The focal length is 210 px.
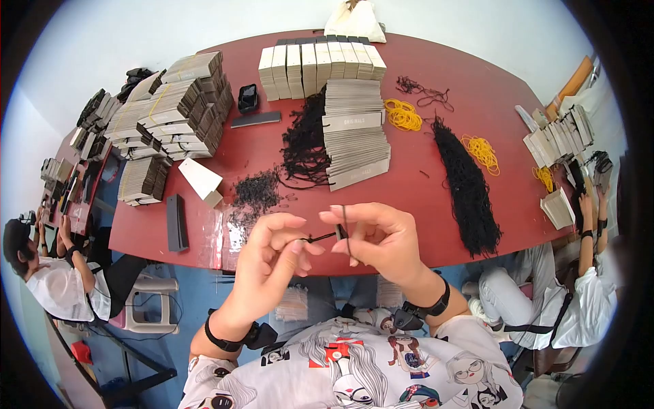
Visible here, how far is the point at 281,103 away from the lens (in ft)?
1.683

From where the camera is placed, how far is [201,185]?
36.8 cm

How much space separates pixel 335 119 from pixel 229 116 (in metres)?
0.299

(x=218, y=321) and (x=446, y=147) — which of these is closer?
(x=218, y=321)

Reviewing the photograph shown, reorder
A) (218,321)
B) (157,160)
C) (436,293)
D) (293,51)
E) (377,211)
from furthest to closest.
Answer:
(293,51) → (157,160) → (436,293) → (218,321) → (377,211)

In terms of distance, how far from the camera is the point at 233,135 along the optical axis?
471 millimetres

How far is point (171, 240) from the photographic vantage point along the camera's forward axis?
358mm

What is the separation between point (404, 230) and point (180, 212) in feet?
1.397

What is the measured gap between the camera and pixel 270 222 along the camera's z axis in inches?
7.84

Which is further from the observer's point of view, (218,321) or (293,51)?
(293,51)

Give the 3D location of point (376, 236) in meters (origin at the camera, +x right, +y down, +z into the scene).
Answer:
(0.073, 0.038, 0.235)

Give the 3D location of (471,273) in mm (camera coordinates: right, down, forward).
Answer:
(1020, 454, 1018)

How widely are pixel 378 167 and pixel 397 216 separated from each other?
0.731ft

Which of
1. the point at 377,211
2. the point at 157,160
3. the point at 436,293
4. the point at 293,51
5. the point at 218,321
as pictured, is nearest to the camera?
the point at 377,211

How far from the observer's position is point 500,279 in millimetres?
519

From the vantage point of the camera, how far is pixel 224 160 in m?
0.445

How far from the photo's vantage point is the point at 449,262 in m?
0.330

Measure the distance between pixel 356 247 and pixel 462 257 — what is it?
29.6 centimetres

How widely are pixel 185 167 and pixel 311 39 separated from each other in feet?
1.827

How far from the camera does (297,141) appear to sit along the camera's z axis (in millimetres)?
442

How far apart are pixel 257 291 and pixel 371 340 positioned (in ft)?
0.636

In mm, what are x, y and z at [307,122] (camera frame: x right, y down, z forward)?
(-15, -189, 462)
